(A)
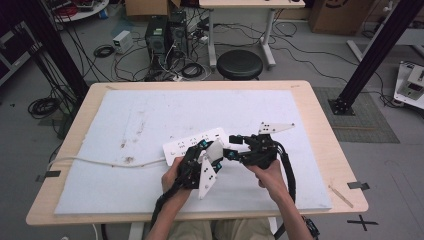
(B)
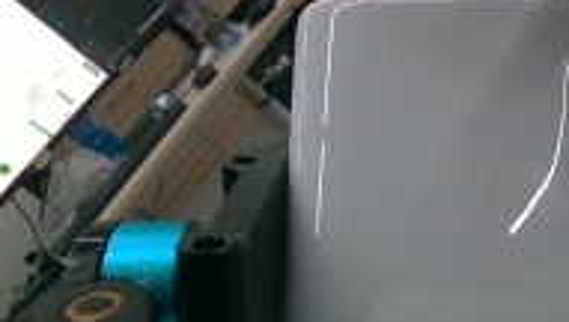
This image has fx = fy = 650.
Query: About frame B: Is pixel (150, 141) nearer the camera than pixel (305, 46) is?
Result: no
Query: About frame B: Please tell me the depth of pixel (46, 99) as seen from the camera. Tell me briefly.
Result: Estimated at 5.6 feet.
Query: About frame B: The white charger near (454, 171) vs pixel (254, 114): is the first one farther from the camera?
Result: no
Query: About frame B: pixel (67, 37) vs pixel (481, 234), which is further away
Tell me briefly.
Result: Pixel (67, 37) is farther.
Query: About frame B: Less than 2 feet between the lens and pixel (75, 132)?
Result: no
